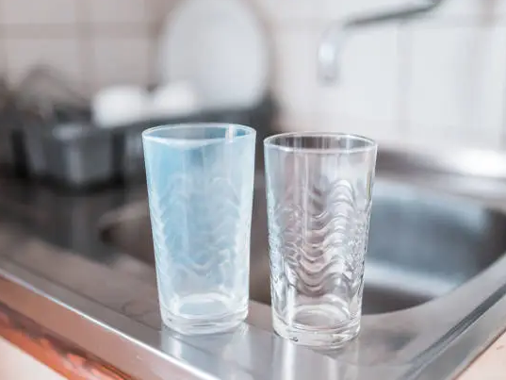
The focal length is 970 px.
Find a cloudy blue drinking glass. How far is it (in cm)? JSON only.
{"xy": [201, 222], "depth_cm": 57.9}
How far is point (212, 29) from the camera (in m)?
1.024
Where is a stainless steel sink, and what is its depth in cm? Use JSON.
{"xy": [395, 244], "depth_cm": 83.5}
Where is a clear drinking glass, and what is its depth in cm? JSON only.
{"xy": [318, 233], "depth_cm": 57.2}
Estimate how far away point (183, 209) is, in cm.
57.9
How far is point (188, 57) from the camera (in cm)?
104.0
